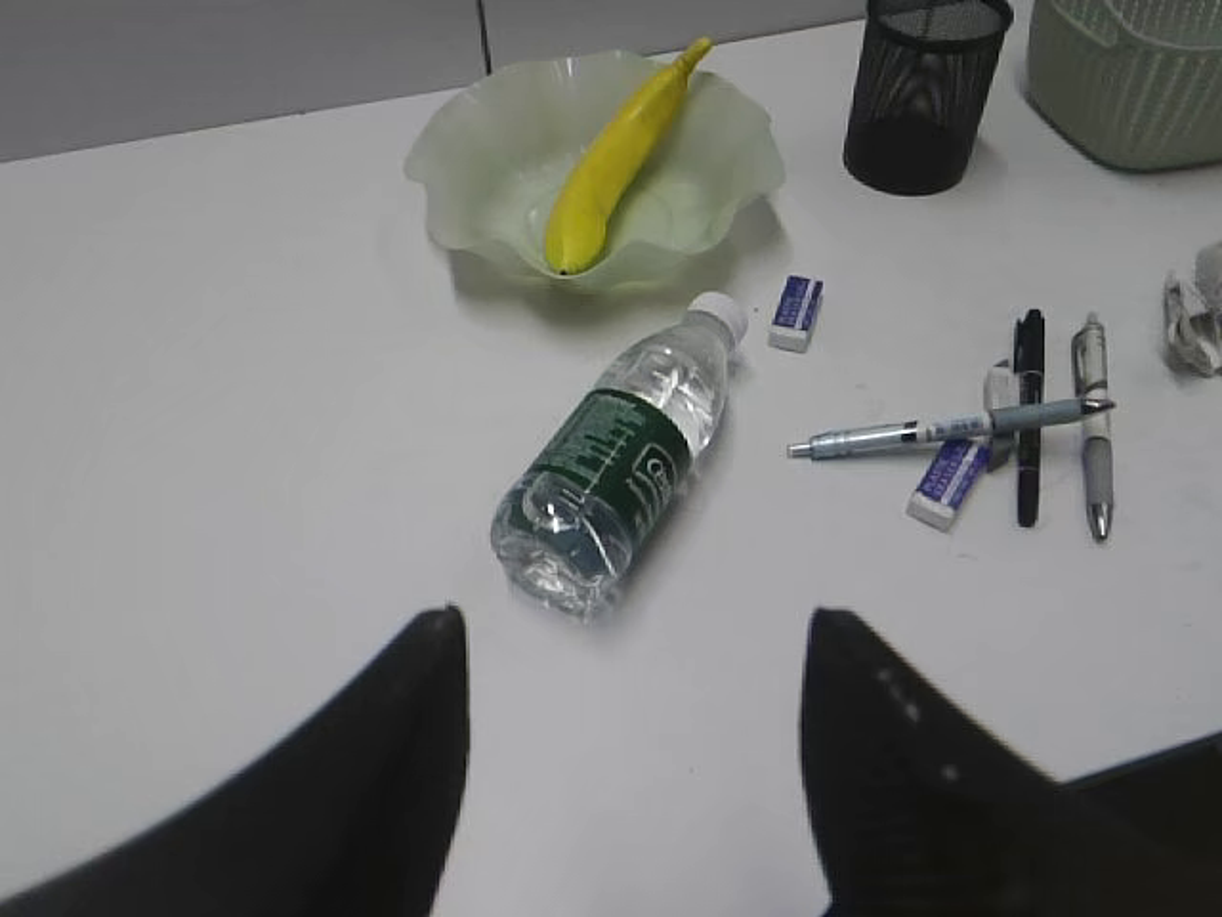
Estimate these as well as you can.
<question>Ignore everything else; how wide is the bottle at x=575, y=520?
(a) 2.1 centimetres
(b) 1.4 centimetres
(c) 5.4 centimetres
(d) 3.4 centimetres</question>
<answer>(c)</answer>
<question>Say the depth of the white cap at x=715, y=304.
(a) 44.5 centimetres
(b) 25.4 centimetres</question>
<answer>(a)</answer>
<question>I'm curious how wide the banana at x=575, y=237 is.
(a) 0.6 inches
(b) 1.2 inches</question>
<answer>(b)</answer>
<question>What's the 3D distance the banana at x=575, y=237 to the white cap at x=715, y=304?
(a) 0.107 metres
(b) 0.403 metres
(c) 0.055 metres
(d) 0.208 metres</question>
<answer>(a)</answer>
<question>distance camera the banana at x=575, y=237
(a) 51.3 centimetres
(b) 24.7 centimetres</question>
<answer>(a)</answer>
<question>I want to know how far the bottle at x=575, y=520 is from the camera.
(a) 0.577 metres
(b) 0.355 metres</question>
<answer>(b)</answer>
